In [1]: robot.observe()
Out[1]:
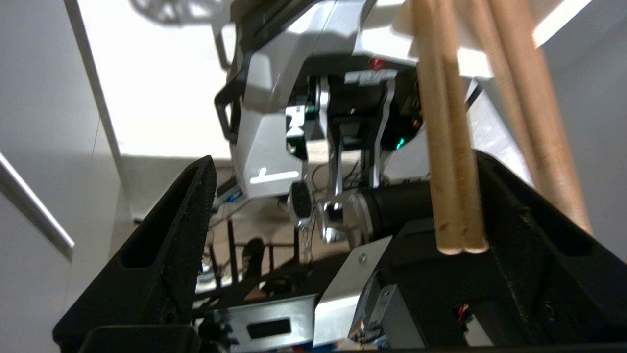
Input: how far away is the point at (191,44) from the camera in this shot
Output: 73.6cm.
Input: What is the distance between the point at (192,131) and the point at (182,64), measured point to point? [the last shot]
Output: 24.8cm.
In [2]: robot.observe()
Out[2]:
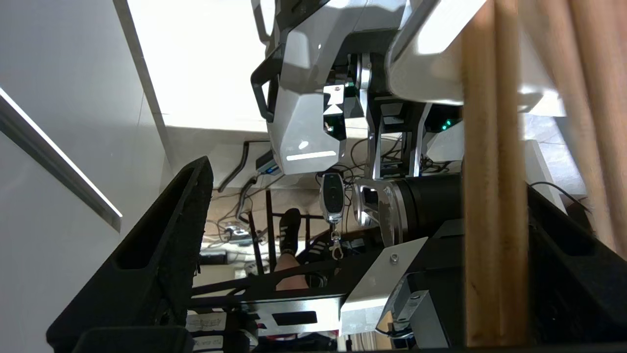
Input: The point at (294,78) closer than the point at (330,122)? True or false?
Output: True.
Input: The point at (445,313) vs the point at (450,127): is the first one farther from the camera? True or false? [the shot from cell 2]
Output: False.
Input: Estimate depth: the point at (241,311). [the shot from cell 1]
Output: 35.5cm.
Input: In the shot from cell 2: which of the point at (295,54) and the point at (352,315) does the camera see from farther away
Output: The point at (295,54).
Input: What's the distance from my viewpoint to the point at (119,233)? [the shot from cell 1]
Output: 105.0cm.
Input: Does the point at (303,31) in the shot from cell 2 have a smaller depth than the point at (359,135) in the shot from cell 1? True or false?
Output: True.
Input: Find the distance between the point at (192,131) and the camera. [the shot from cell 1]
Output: 97.9cm.
